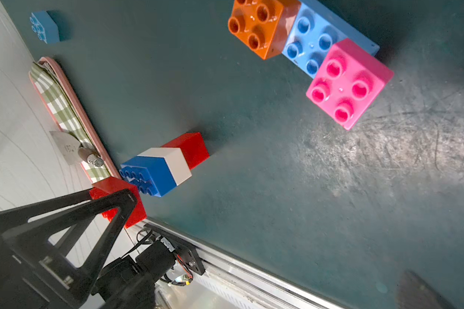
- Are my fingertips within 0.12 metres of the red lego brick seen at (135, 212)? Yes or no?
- No
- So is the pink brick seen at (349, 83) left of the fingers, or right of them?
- Easy: right.
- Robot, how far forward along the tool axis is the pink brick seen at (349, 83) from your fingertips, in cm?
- Approx. 6.6 centimetres.
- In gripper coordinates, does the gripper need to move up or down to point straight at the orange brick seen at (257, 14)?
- Move up.
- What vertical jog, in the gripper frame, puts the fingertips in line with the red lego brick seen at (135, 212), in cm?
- You'd move 7.0 centimetres down.
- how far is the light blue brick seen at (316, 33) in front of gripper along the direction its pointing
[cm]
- 9.7 centimetres.
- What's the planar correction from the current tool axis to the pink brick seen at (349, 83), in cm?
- Go 4.1 centimetres to the right and 5.9 centimetres up.
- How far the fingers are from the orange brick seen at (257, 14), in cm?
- That's about 12.7 centimetres.
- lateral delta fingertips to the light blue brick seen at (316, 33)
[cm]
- That's 2.8 centimetres to the right.
